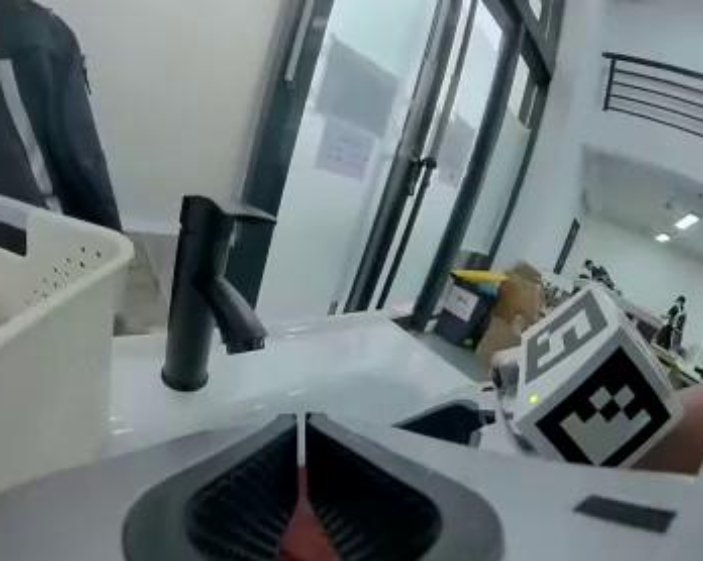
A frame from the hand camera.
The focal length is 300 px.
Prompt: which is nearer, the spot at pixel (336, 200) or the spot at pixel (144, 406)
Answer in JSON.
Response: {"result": "spot at pixel (144, 406)"}

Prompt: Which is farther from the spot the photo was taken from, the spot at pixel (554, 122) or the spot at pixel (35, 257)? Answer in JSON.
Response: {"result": "spot at pixel (554, 122)"}

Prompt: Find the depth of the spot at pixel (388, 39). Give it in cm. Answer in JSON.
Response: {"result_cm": 115.4}

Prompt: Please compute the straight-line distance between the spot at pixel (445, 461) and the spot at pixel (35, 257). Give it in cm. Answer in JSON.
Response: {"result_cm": 24.1}

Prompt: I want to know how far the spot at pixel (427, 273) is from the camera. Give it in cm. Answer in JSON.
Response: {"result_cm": 225.4}

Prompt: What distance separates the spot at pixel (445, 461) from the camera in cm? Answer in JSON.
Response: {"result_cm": 7.8}

